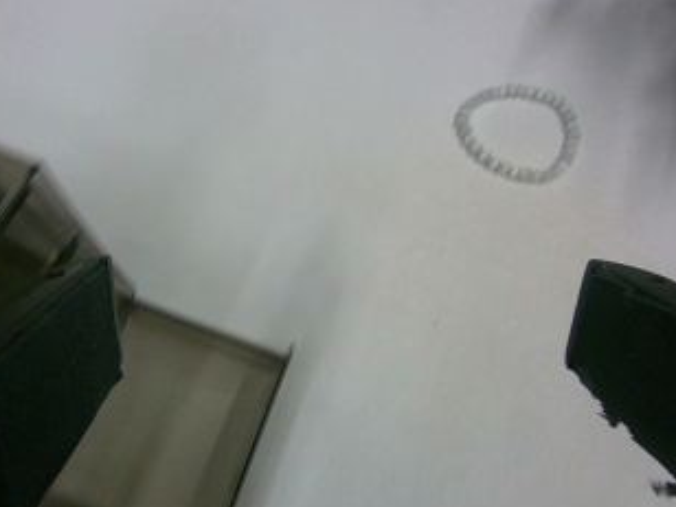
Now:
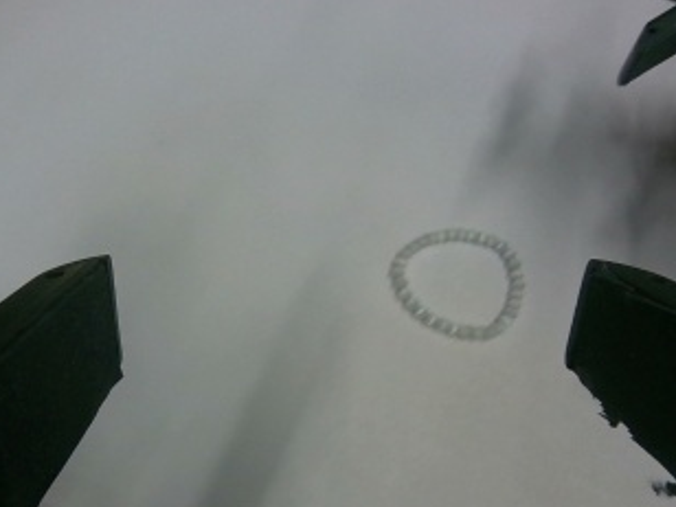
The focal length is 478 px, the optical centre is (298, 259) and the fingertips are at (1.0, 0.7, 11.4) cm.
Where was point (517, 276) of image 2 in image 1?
[573, 127]
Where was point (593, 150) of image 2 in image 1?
[646, 17]
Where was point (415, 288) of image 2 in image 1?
[479, 136]
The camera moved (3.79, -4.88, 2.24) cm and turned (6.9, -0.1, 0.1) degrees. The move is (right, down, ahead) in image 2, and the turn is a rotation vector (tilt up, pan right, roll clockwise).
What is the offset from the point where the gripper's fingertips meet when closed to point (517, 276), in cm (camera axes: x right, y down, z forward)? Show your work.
Same point in image 1: (573, 127)
Lens distortion: small
Without the rotation = (573, 127) rotated by (-6.9, 0.1, -0.1) degrees = (567, 187)
Disparity in y = 187 - 276 = -89 px
Pixels from centre = 187 - 259 = -72 px
Depth = (focal length × move down - pixels from centre × move ahead) / disparity = (478 × (-4.88) - (-72) × 2.24) / (-89) = (-2332.64 - (-161.28)) / (-89) = -2171.36 / (-89) = 24.4 cm
Right of the camera = (x - centre x) × depth / focal length = (517 - 298) × 24.4 / 478 = 11.2 cm
Down from the camera = (y - centre y) × depth / focal length = (276 - 259) × 24.4 / 478 = 0.9 cm
From the fingertips = (right, down, depth) - fingertips = (11.2, 0.9, 24.4) - (1.0, 0.7, 11.4) = (10.2, 0.2, 13.0) cm
Is that point where the fingertips would close? no
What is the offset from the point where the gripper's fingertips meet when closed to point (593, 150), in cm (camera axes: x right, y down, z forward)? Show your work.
Same point in image 1: (646, 17)
Lens distortion: small
Without the rotation = (646, 17) rotated by (-6.9, 0.1, -0.1) degrees = (629, 85)
Disparity in y = 85 - 150 = -65 px
Pixels from centre = 85 - 259 = -174 px
Depth = (focal length × move down - pixels from centre × move ahead) / disparity = (478 × (-4.88) - (-174) × 2.24) / (-65) = (-2332.64 - (-389.76)) / (-65) = -1942.88 / (-65) = 29.9 cm
Right of the camera ≈ 18.7 cm
Down from the camera ≈ -6.9 cm
From the fingertips = (right, down, depth) - fingertips = (18.7, -6.9, 29.9) - (1.0, 0.7, 11.4) = (17.7, -7.6, 18.5) cm
Is that point where the fingertips would close? no
